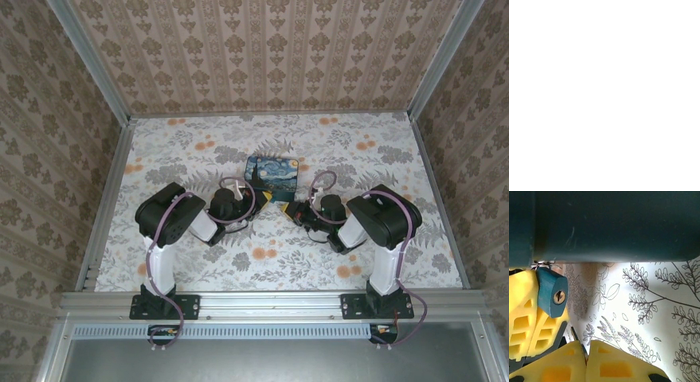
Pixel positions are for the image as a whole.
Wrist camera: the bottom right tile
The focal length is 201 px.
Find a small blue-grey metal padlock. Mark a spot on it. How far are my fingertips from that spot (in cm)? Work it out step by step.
Where the fingertips would meet: at (585, 351), depth ~ 9.3 cm
Small blue-grey metal padlock: at (552, 292), depth ~ 11.2 cm
Ahead = object depth - fingertip depth = 11.2 - 9.3 = 1.9 cm
Right of the fingertips ~ -1.8 cm
Down from the fingertips ~ -2.6 cm
Distance = sqrt(ahead**2 + right**2 + down**2) = sqrt(1.9**2 + (-1.8)**2 + (-2.6)**2) = 3.7 cm
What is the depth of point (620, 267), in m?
0.126
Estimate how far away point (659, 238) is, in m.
0.061
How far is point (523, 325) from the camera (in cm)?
13.0
